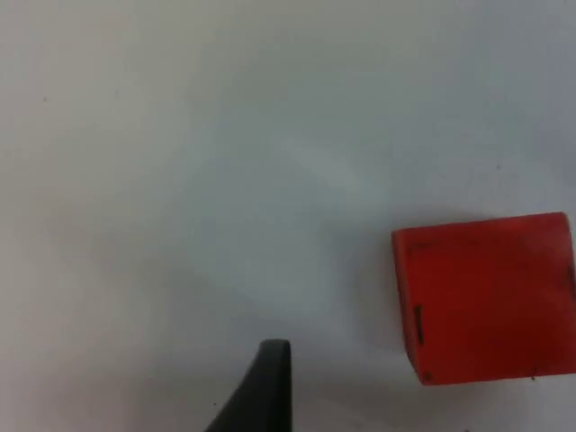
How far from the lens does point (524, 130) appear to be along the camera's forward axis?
21.7 cm

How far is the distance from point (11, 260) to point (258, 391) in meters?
0.184

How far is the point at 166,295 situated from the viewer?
0.229 metres

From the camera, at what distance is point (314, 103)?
0.744 ft

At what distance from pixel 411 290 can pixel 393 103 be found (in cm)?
8.7

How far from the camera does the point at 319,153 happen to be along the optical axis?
8.87 inches

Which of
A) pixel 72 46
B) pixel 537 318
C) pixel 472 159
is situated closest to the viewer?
pixel 537 318

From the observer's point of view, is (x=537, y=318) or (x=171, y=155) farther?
(x=171, y=155)

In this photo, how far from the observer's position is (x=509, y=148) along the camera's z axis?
0.217m

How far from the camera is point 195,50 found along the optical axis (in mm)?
234

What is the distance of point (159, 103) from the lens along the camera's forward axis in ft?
0.768

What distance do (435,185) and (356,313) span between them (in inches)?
2.34

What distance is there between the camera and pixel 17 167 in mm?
239

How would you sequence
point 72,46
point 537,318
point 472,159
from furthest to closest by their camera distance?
1. point 72,46
2. point 472,159
3. point 537,318

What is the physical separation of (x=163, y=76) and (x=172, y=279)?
86 mm

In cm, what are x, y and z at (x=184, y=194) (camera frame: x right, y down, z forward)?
(-4.5, -1.3, 23.0)

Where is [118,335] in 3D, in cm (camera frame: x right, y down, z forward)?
(-7.2, 4.5, 23.0)

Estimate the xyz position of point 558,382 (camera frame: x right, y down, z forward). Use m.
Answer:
(0.101, 0.059, 0.210)

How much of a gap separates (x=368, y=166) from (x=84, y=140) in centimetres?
12.1

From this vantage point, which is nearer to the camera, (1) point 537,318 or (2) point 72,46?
(1) point 537,318

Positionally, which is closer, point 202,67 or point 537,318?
point 537,318

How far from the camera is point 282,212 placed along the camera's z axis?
0.740 feet

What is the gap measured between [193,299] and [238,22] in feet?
0.383
